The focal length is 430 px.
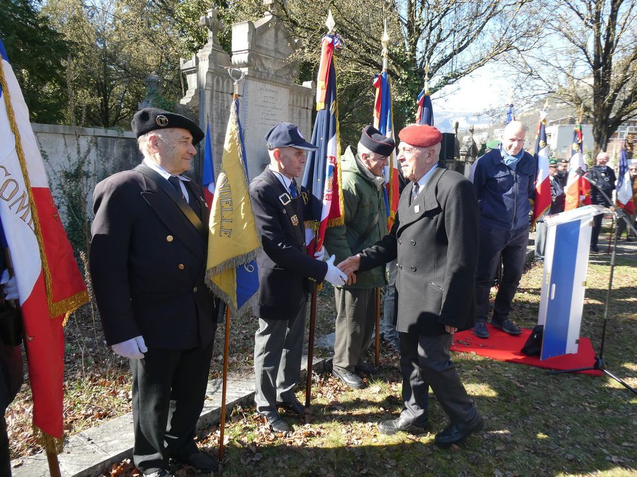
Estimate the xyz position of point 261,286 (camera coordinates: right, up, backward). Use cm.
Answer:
(-42, -35, -318)

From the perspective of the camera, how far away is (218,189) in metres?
2.74

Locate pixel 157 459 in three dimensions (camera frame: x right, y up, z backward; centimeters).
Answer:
(-96, -131, -256)

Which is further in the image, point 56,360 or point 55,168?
point 55,168

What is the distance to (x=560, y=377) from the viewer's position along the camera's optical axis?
4336 millimetres

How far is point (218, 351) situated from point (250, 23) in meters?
6.34

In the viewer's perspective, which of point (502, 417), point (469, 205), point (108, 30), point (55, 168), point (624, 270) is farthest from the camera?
point (108, 30)

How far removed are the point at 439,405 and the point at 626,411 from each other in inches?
63.7

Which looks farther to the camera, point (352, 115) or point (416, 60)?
point (352, 115)

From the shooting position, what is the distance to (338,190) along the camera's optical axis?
3.92 metres

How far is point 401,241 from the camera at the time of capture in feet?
10.6

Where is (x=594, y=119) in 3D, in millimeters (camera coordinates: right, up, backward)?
(9744, 4193, -15227)

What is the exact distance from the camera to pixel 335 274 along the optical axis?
10.5 feet

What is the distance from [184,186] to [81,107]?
1536 cm

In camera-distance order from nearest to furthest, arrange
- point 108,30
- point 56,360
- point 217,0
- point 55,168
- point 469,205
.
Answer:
point 56,360 → point 469,205 → point 55,168 → point 217,0 → point 108,30

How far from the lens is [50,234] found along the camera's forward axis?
7.02ft

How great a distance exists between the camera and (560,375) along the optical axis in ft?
14.4

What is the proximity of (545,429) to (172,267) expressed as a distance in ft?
10.3

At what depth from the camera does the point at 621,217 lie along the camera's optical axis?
13.3 feet

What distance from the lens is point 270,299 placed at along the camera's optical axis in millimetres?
3150

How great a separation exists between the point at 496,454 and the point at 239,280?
224 centimetres

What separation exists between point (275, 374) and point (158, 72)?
1669cm

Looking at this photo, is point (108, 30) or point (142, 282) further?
point (108, 30)
